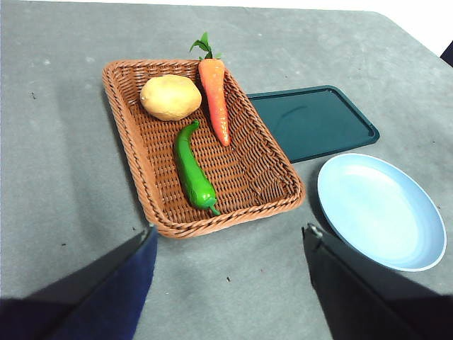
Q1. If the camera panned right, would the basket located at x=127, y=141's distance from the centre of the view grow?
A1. Yes

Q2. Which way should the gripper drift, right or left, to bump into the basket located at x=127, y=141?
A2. Left

